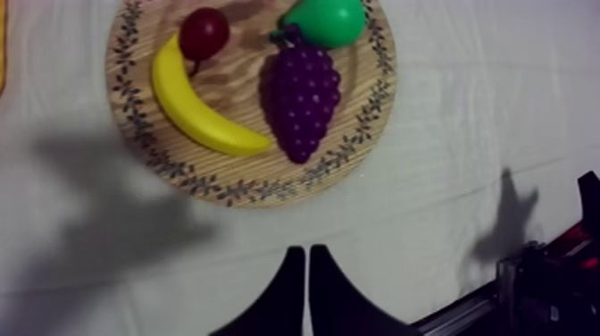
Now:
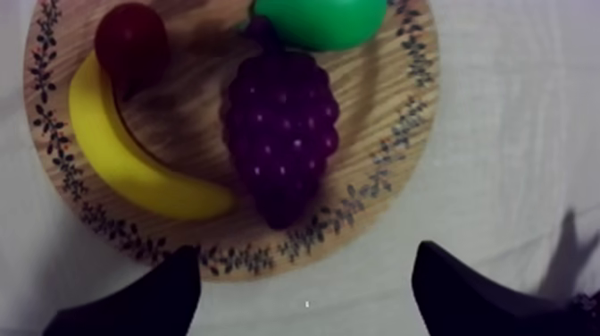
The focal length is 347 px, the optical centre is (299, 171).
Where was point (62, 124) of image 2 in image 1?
[139, 90]
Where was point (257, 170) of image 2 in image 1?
[291, 114]
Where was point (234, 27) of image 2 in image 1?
[268, 33]
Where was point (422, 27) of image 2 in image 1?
[384, 37]
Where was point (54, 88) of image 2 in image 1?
[134, 63]
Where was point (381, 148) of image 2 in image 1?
[363, 112]
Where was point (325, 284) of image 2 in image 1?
[331, 213]
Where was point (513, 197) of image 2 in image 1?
[458, 153]
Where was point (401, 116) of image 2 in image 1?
[374, 92]
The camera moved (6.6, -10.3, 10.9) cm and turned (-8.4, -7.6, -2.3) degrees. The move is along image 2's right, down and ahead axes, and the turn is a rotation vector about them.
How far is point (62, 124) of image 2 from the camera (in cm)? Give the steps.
Same point in image 1: (139, 90)
Lens distortion: too large to triangulate
Depth ≈ 22.4 cm
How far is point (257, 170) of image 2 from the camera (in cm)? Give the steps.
Same point in image 1: (291, 114)
Lens distortion: small
Without the rotation = (291, 114) rotated by (8.4, 7.6, 2.3) degrees = (341, 60)
Disparity in y = 60 - 170 = -110 px
Pixels from centre = 60 - 171 = -111 px
Depth = (focal length · move down - pixels from centre · move ahead) / disparity = (347 · (-10.3) - (-111) · 10.9) / (-110) = (-3574.1 - (-1209.9)) / (-110) = -2364.2 / (-110) = 21.5 cm
